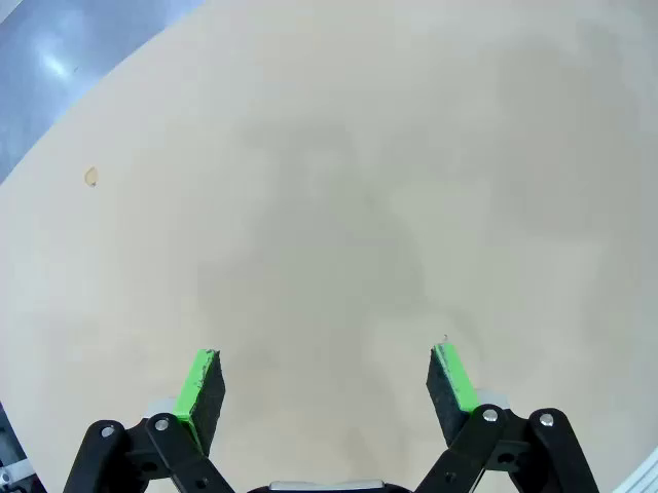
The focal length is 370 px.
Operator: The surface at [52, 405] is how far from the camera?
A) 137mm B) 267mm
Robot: B
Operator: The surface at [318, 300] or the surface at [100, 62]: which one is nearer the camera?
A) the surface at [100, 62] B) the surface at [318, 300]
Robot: B
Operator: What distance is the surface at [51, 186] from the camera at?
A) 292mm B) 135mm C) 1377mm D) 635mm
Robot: A
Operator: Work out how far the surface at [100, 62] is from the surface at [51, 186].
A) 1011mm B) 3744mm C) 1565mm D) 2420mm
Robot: C
